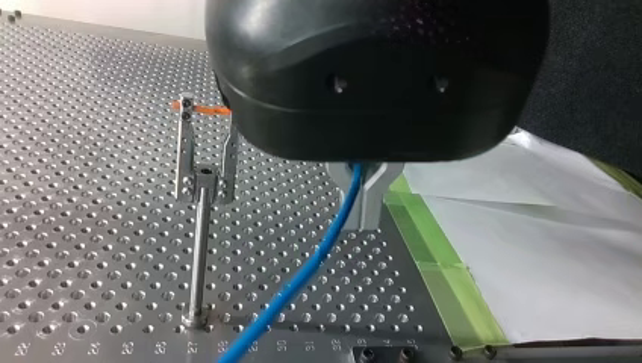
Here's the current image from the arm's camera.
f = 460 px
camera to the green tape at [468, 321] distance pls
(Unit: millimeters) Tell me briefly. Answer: Depth: 382 mm.
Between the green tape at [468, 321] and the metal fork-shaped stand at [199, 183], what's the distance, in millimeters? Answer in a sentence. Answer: It's about 251 mm.
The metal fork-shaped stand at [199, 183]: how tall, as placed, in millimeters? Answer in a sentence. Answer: It stands 162 mm high.
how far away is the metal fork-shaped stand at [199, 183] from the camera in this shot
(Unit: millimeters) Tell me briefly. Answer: 260 mm.
